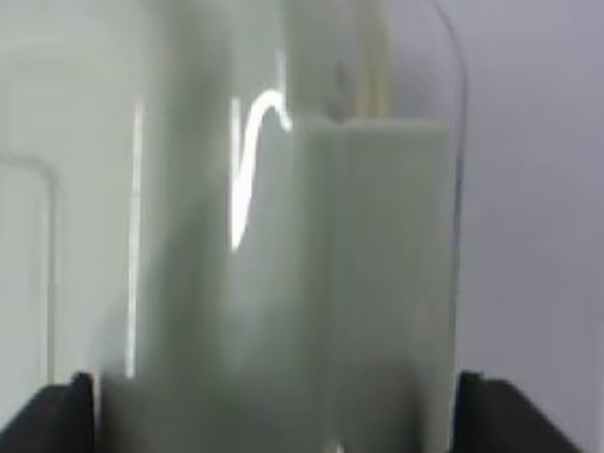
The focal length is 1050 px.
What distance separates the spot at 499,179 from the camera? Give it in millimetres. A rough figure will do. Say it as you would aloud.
One hundred fifty-three millimetres
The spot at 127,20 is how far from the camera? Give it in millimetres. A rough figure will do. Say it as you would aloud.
Ninety-nine millimetres
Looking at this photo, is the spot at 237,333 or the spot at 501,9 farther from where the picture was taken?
The spot at 501,9
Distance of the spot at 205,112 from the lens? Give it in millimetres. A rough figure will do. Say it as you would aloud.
Ninety-six millimetres
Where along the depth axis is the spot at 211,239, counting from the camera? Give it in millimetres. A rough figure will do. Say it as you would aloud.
Ninety-eight millimetres
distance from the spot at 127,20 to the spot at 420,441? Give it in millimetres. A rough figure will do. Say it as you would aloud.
Fifty-one millimetres
